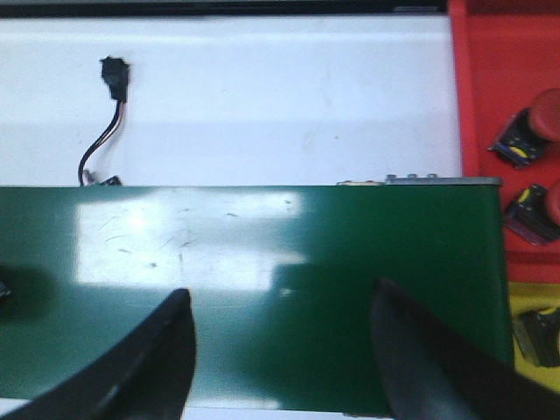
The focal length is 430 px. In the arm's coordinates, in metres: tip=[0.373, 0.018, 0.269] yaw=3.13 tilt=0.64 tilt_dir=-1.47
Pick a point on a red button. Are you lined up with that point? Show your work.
Red button: at (545, 108)
Spot straight below the gripper: (306, 319)
Gap right in the picture ≈ 0.167 m
Gap up in the picture ≈ 0.132 m
Picture right, in the arm's axes = (cos(yaw), sin(yaw)) = (cos(3.13), sin(3.13)) = (-1.000, 0.012)
Picture up, in the arm's axes = (-sin(yaw), cos(yaw)) = (-0.012, -1.000)
Move = gap right × picture right + gap up × picture up = 0.167 × (-1.000, 0.012) + 0.132 × (-0.012, -1.000) = (-0.169, -0.130) m
Goal = tip + move = (0.373, 0.018) + (-0.169, -0.130) = (0.204, -0.112) m
Distance to move = √((-0.169)² + (-0.130)²) = 0.213 m
Lined up (within 0.02 m)? 0.213 ≥ 0.02, so no
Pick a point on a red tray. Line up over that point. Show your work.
Red tray: at (506, 39)
Spot straight below the gripper: (306, 319)
Gap right in the picture ≈ 0.185 m
Gap up in the picture ≈ 0.233 m
Picture right, in the arm's axes = (cos(yaw), sin(yaw)) = (cos(3.13), sin(3.13)) = (-1.000, 0.012)
Picture up, in the arm's axes = (-sin(yaw), cos(yaw)) = (-0.012, -1.000)
Move = gap right × picture right + gap up × picture up = 0.185 × (-1.000, 0.012) + 0.233 × (-0.012, -1.000) = (-0.188, -0.231) m
Goal = tip + move = (0.373, 0.018) + (-0.188, -0.231) = (0.185, -0.213) m
Distance to move = √((-0.188)² + (-0.231)²) = 0.298 m
Lined up to begin with (within 0.02 m)? 0.298 ≥ 0.02, so no
